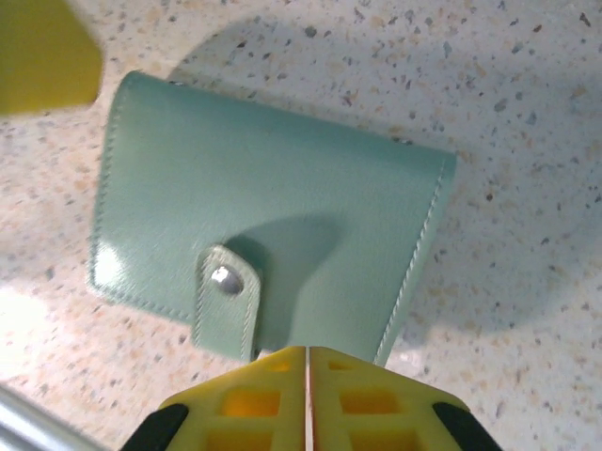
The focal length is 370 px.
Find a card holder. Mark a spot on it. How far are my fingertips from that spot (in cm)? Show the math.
Where the fingertips would meet: at (307, 365), depth ≈ 9.3 cm
Card holder: at (273, 207), depth ≈ 10.7 cm
Ahead = object depth - fingertip depth = 10.7 - 9.3 = 1.4 cm
Right of the fingertips ≈ -1.0 cm
Down from the fingertips ≈ -4.1 cm
Straight-line distance = √(ahead² + right² + down²) = √(1.4² + (-1.0)² + (-4.1)²) = 4.4 cm
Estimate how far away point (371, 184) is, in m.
0.103
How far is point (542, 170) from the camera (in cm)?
11.1
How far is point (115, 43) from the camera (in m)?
0.128
